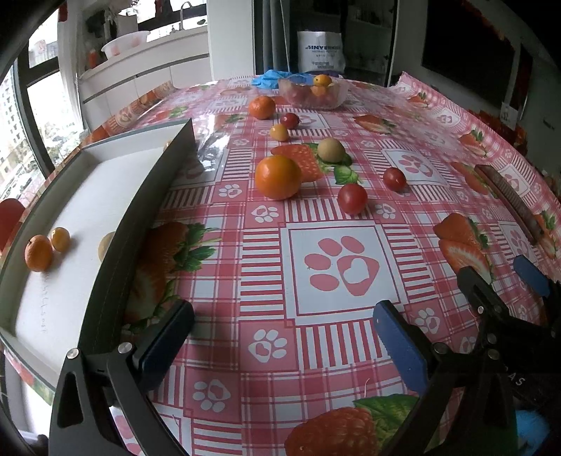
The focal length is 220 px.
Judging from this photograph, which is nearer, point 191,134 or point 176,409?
point 176,409

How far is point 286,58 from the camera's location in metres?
0.958

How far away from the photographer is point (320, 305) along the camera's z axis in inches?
4.66

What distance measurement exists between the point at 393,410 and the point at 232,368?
89mm

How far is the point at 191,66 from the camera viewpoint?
3.225 ft

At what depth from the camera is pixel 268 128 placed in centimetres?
26.9

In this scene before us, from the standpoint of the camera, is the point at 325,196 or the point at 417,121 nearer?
the point at 325,196

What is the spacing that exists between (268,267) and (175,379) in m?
0.089

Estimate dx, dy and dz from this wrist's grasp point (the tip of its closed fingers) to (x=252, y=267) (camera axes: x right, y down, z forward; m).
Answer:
(-0.019, -0.018, 0.004)

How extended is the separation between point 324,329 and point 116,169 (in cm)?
30.2

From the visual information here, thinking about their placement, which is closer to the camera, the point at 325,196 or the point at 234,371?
the point at 234,371

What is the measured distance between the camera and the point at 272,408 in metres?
0.082

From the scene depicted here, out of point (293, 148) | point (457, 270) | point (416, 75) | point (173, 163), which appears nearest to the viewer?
point (457, 270)

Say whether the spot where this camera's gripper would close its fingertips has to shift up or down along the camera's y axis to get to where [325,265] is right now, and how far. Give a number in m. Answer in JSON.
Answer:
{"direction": "up", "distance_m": 0.018}

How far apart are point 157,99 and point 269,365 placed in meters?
0.674

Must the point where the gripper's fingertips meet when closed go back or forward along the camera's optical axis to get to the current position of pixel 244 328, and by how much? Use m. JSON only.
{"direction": "back", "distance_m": 0.021}

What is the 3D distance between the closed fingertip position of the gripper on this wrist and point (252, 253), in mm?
34

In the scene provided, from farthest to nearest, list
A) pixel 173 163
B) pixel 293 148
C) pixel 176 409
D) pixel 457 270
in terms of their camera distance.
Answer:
pixel 293 148 > pixel 173 163 > pixel 457 270 > pixel 176 409

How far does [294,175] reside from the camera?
0.154 metres

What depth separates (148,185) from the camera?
5.60 inches

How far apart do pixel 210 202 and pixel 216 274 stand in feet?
0.228

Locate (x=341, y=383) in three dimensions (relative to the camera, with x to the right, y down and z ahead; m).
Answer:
(0.030, 0.073, 0.090)

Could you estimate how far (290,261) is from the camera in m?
0.138

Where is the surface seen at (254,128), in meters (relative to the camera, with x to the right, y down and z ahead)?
(-0.040, -0.153, 0.268)

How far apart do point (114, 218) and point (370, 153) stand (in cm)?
28.6

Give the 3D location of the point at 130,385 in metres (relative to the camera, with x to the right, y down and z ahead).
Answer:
(-0.047, 0.045, 0.043)

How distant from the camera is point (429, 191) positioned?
0.186 meters
